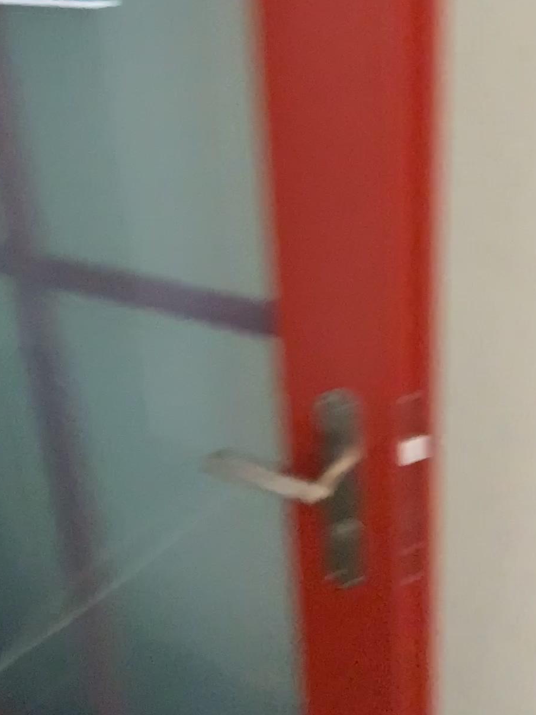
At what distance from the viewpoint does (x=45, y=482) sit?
4.16ft

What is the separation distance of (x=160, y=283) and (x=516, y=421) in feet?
1.92

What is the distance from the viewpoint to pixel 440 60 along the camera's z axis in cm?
105

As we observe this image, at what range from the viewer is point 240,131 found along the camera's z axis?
1216 mm

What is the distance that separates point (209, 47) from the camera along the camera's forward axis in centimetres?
120

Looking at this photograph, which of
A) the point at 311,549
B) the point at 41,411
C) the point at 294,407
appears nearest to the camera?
the point at 294,407

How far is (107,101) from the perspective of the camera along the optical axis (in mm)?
1362

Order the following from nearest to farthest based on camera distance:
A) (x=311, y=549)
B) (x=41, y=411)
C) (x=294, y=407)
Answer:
(x=294, y=407) → (x=311, y=549) → (x=41, y=411)

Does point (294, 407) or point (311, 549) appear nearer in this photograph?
point (294, 407)

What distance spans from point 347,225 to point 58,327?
0.51 m

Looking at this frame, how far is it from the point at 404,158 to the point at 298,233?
11cm

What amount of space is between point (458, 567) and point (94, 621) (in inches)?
21.9

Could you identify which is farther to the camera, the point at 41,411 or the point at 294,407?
the point at 41,411

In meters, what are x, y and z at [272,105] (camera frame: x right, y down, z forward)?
(0.00, -0.21, 0.78)

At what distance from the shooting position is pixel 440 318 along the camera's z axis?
127 centimetres

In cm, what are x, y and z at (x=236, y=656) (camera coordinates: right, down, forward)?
(-4, 37, 123)

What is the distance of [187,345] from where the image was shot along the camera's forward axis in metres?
1.13

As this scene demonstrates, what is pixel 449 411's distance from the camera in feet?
4.45

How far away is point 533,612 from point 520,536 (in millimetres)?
140

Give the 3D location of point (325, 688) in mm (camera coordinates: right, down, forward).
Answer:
(62, 361, 1081)

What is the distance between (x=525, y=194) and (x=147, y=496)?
23.5 inches

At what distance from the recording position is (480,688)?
1.61 metres
